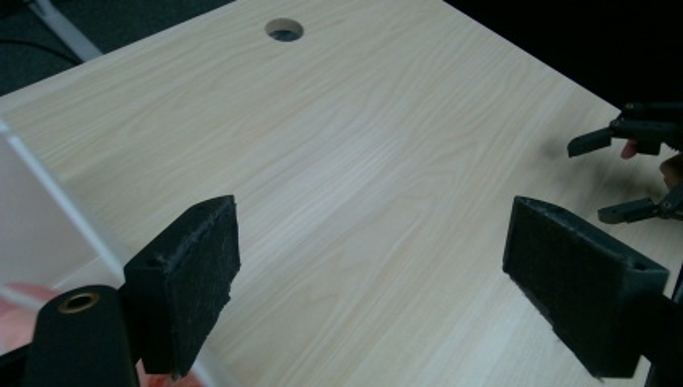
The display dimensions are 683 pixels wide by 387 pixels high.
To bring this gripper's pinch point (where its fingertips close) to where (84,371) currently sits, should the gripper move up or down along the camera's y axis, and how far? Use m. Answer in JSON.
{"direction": "down", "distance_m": 0.017}

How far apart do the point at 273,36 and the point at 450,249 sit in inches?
13.32

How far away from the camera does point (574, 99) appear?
46.9 centimetres

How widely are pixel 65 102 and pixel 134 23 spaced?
1297 mm

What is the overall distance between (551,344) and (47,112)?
0.506 meters

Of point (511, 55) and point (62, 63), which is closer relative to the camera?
point (511, 55)

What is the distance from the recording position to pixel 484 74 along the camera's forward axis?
0.467 meters

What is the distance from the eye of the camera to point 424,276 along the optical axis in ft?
1.003

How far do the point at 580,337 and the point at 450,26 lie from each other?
1.745 feet

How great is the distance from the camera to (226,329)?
261 millimetres

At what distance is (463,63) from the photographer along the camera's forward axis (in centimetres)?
47.2

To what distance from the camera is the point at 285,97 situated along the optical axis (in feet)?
1.279

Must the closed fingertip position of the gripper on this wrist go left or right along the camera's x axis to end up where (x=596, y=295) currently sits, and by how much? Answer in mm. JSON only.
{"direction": "right", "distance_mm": 40}

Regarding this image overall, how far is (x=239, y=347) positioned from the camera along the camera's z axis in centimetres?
25.6

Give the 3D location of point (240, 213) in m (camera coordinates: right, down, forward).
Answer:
(-0.088, 0.019, 0.311)

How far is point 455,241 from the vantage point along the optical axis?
0.329 metres

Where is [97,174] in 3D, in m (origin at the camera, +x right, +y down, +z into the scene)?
(-0.216, -0.016, 0.308)

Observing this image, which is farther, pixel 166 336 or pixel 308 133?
pixel 308 133

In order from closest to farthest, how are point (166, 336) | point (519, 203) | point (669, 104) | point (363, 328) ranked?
point (166, 336) < point (519, 203) < point (363, 328) < point (669, 104)

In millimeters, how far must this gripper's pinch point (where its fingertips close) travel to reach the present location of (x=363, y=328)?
192

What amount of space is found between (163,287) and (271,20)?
18.35 inches

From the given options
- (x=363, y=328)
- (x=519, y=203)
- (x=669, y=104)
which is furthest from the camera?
(x=669, y=104)

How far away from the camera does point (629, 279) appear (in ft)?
0.203

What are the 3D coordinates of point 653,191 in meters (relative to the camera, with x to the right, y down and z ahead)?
(0.366, -0.002, 0.404)

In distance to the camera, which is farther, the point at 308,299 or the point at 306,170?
the point at 306,170

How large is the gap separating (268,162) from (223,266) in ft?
0.868

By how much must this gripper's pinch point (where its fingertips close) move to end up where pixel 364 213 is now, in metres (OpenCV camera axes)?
(0.013, 0.013, 0.217)
